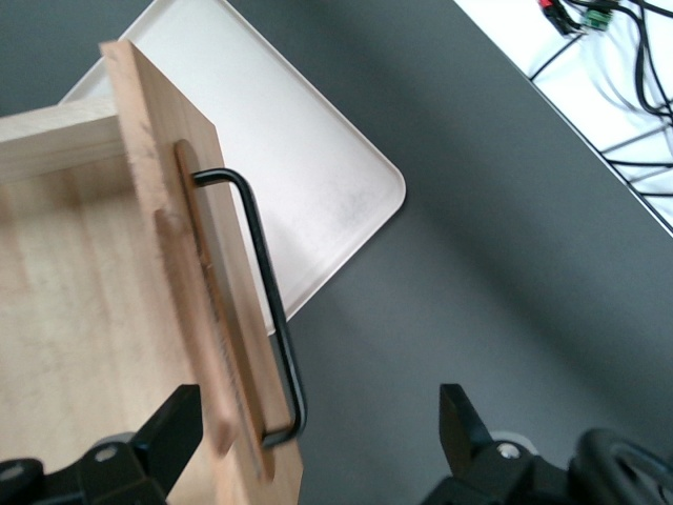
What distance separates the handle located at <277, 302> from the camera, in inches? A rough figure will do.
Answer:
10 in
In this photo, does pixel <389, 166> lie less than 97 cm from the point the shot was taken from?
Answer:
yes
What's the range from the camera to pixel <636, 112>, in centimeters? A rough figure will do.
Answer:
49 cm
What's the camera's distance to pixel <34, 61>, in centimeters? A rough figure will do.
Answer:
49 cm
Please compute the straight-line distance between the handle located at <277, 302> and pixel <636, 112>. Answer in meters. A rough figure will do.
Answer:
0.51 m
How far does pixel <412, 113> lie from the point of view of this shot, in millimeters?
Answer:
484 mm
